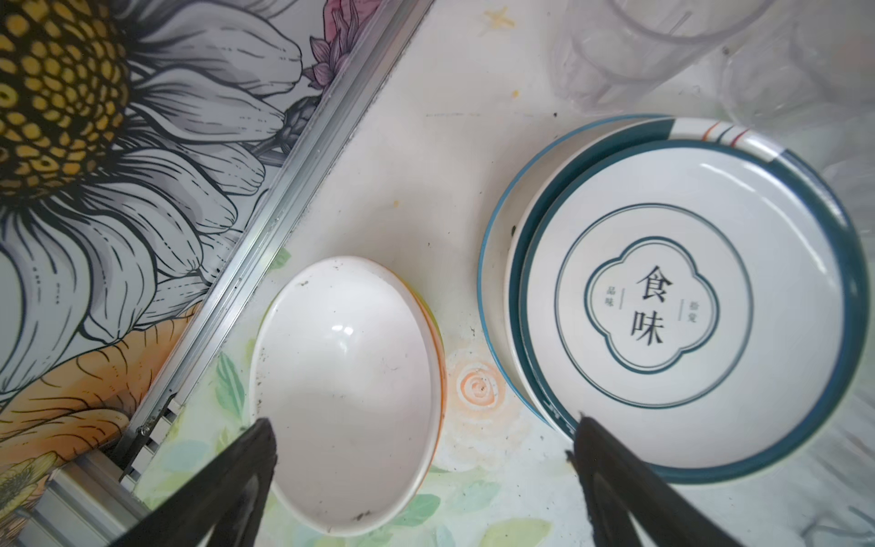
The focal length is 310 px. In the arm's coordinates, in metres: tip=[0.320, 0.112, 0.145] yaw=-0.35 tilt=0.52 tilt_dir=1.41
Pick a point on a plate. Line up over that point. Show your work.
Plate: pixel (688, 276)
Where the gripper would land: (435, 385)
Gap right in the image ≈ 0.152 m
Gap up in the image ≈ 0.047 m
Image right, in the arm's axes = (cos(yaw), sin(yaw)) = (cos(-0.35), sin(-0.35)) = (0.939, -0.343)
Image up, in the arm's axes = (-sin(yaw), cos(yaw)) = (0.343, 0.939)
Move = gap right × image right + gap up × image up = 0.152 × (0.939, -0.343) + 0.047 × (0.343, 0.939) = (0.159, -0.008) m
New position = tip + move = (0.320, 0.112) + (0.159, -0.008) = (0.479, 0.104) m
Length of the move = √(0.159² + (-0.008)²) = 0.159 m
Lined up before moving (within 0.02 m)? 0.159 ≥ 0.02, so no
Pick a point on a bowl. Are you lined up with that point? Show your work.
Bowl: pixel (347, 358)
Where the gripper would land: (435, 385)
Gap right in the image ≈ -0.059 m
Gap up in the image ≈ 0.000 m
Image right, in the arm's axes = (cos(yaw), sin(yaw)) = (cos(-0.35), sin(-0.35)) = (0.939, -0.343)
Image up, in the arm's axes = (-sin(yaw), cos(yaw)) = (0.343, 0.939)
Move = gap right × image right + gap up × image up = -0.059 × (0.939, -0.343) + 0.000 × (0.343, 0.939) = (-0.055, 0.020) m
New position = tip + move = (0.320, 0.112) + (-0.055, 0.020) = (0.265, 0.132) m
Length of the move = √((-0.055)² + 0.020²) = 0.059 m
Lined up (within 0.02 m)? 0.059 ≥ 0.02, so no
